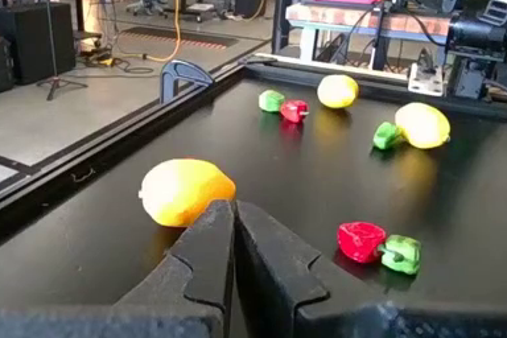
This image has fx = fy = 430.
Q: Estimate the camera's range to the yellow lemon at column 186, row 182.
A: 13.6 inches
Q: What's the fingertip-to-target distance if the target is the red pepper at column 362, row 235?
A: 10.0 inches
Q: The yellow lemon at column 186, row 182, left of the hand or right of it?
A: left
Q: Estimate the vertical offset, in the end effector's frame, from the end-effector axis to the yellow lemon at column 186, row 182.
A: down 3.5 inches
